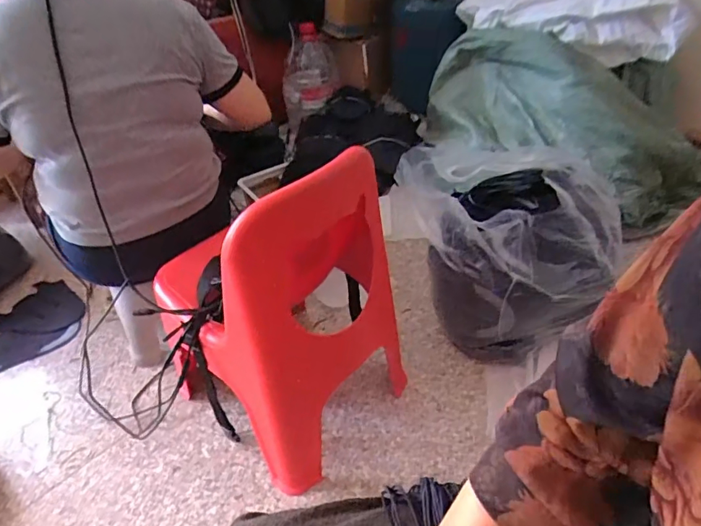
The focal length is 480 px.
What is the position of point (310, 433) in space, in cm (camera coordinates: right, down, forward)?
(-7.4, 31.4, 88.6)

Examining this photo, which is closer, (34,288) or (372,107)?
(34,288)

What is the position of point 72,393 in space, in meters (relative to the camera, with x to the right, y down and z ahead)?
(-0.646, 0.303, 1.107)

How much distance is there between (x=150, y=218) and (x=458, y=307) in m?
0.678

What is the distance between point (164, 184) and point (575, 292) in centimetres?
86.0

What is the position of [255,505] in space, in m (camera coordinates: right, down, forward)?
(-0.175, 0.449, 0.888)

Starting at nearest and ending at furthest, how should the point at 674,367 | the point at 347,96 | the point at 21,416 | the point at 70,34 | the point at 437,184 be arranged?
the point at 674,367 → the point at 70,34 → the point at 21,416 → the point at 437,184 → the point at 347,96

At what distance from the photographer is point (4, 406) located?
43.52 inches

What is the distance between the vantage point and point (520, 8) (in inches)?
63.66

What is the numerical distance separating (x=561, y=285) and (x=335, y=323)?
1.819ft

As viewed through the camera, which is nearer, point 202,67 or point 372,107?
point 202,67

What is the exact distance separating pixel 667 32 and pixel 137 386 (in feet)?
5.650

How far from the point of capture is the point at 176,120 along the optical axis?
0.950 m

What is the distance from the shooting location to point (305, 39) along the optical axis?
2.466 meters

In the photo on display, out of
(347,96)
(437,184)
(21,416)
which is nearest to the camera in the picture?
(21,416)

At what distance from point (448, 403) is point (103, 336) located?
91.3 cm

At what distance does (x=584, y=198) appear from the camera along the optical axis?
42.50 inches

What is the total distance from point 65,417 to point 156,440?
0.240 meters

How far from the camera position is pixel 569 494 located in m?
0.320

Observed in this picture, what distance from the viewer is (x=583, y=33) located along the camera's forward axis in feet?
4.884

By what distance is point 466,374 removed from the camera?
1.091 m

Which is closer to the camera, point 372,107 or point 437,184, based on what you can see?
point 437,184

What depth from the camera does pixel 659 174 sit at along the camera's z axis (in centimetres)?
146.5
